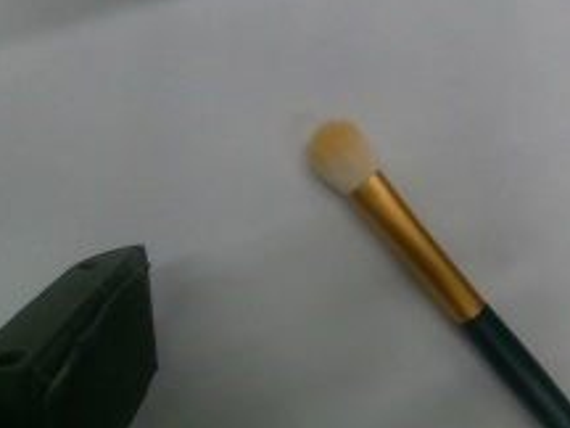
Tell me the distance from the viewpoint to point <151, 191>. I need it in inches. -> Its depth is about 4.5in.
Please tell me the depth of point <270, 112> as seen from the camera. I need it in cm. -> About 12.1cm from the camera.
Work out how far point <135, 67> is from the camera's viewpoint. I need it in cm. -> I'd say 11.8cm.
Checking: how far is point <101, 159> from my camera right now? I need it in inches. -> It's roughly 4.5in from the lens.
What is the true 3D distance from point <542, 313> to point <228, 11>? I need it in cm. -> About 9.5cm.
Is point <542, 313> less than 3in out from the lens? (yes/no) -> no
